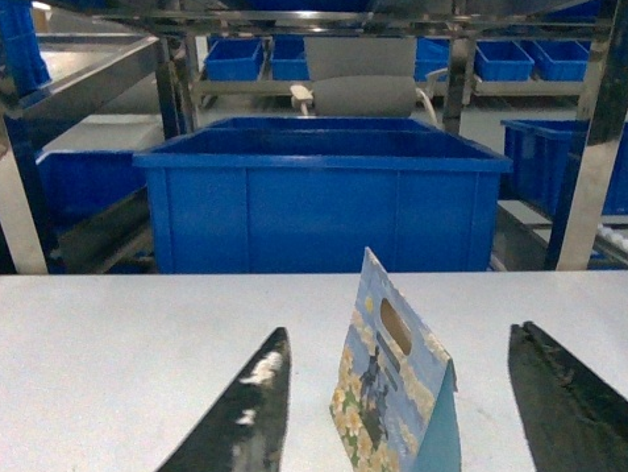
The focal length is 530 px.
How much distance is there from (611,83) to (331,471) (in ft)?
1.487

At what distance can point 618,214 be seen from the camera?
3.367 ft

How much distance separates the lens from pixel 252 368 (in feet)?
0.283

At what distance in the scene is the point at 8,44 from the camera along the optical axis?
2.581 feet

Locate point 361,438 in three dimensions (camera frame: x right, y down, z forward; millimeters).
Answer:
(35, 146, 384)

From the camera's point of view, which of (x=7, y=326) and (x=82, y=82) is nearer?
(x=7, y=326)

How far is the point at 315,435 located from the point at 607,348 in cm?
30.1

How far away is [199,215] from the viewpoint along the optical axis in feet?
2.227

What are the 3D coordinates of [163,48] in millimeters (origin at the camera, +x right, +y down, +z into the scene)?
(-325, -411, 1174)

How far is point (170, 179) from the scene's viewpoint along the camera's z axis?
666 mm

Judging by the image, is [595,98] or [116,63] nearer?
[595,98]

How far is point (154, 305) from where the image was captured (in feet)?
1.936

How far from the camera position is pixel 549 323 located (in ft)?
1.759

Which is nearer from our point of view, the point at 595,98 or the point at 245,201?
the point at 595,98

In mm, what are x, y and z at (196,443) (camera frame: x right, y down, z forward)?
(-15, 28, 72)

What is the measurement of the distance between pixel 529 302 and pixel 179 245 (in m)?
0.432

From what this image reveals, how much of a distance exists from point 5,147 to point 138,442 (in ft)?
1.159

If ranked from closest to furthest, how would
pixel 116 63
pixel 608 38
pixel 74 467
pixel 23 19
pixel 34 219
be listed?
pixel 74 467 < pixel 608 38 < pixel 34 219 < pixel 23 19 < pixel 116 63

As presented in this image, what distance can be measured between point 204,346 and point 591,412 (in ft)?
1.594

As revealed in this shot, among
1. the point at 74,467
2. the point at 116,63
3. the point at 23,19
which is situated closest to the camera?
the point at 74,467

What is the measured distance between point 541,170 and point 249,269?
0.688 m

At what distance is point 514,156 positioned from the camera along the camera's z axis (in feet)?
3.988

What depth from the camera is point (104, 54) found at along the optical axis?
1106 millimetres
